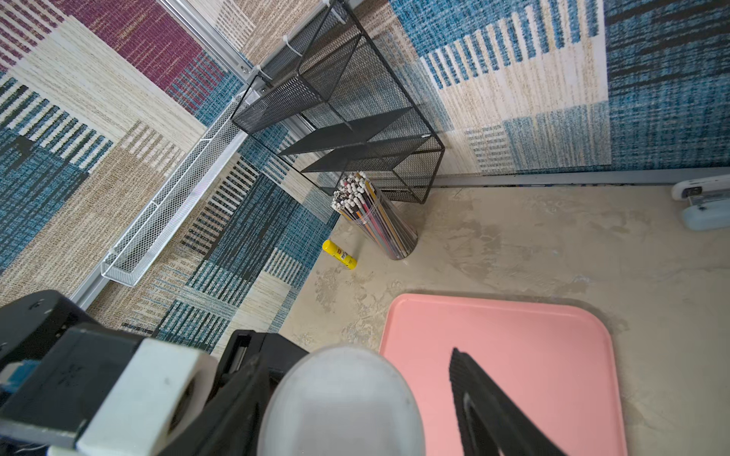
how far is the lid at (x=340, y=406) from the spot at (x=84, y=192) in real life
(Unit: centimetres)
67.1 centimetres
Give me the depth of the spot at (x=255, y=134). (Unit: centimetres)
68.0 centimetres
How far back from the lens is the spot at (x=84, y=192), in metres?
0.492 metres
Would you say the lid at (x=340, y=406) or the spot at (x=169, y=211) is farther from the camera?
the spot at (x=169, y=211)
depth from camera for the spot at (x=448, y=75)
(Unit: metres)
0.411 metres
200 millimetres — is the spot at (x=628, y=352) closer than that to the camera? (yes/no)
no
